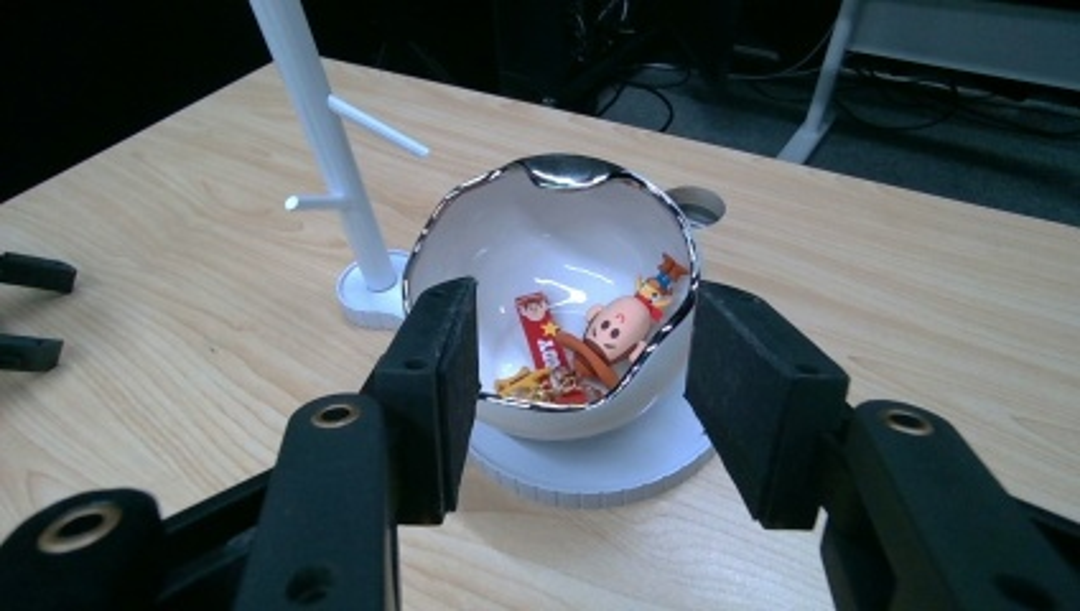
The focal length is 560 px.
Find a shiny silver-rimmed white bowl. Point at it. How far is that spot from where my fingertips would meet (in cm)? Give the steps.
Where the fingertips would meet: at (582, 337), depth ≈ 11.2 cm
Shiny silver-rimmed white bowl: at (556, 225), depth ≈ 29.6 cm
Forward = object depth - fingertip depth = 29.6 - 11.2 = 18.4 cm
Right of the fingertips ≈ 0.0 cm
Down from the fingertips ≈ -4.9 cm
Distance = √(forward² + right² + down²) = √(18.4² + 0.0² + (-4.9)²) = 19.0 cm
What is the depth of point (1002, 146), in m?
1.50
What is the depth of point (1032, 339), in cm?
30.2
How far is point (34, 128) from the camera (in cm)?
75.6
